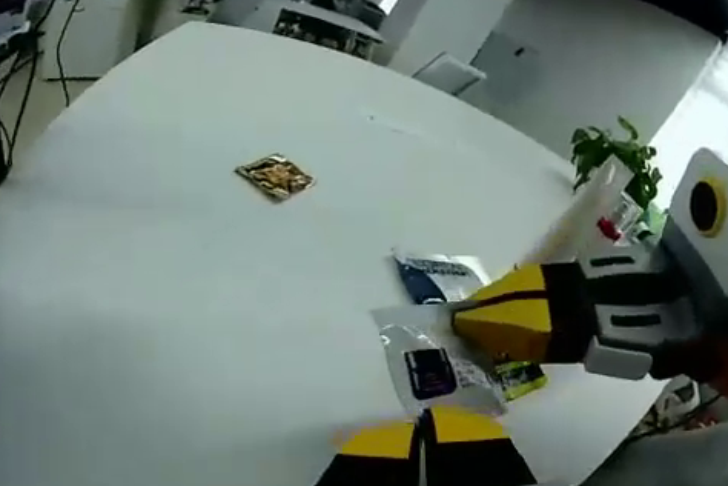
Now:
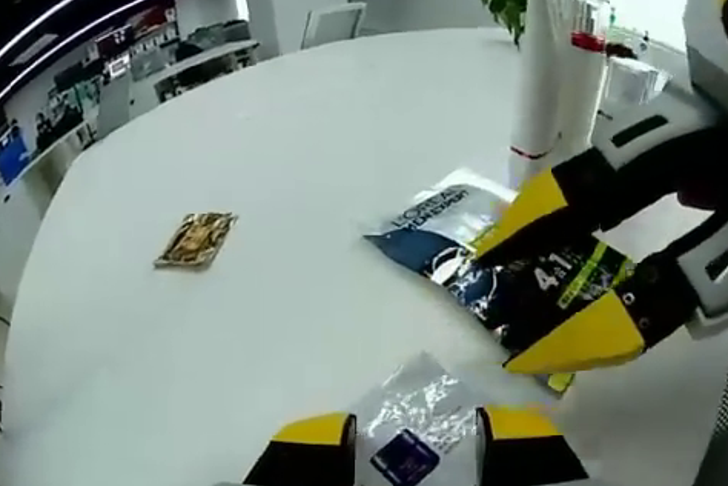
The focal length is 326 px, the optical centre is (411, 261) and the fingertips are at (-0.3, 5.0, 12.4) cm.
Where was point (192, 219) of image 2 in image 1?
[279, 159]
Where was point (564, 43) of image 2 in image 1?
[591, 221]
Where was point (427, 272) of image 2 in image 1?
[418, 303]
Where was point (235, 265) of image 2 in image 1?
[298, 216]
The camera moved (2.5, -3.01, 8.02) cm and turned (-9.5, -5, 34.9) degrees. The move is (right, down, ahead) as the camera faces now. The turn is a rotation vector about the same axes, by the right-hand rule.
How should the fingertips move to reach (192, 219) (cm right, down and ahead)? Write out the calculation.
Match in image 1: (279, 159)
Lens distortion: too large to triangulate
Depth ≈ 24.0 cm
Right of the camera ≈ -19.5 cm
Down from the camera ≈ -3.8 cm
Offset = (right, down, depth) - fingertips = (-19.5, -3.8, 24.0) - (-0.3, 5.0, 12.4) = (-19.2, -8.8, 11.6) cm
Would the fingertips close on that exact spot? no
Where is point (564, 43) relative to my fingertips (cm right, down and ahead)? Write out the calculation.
Match in image 1: (591, 221)
Lens distortion: too large to triangulate
Depth ≈ 17.2 cm
Right of the camera ≈ 10.8 cm
Down from the camera ≈ -15.3 cm
Offset = (right, down, depth) - fingertips = (10.8, -15.3, 17.2) - (-0.3, 5.0, 12.4) = (11.1, -20.3, 4.8) cm
Would the fingertips close on that exact spot? no
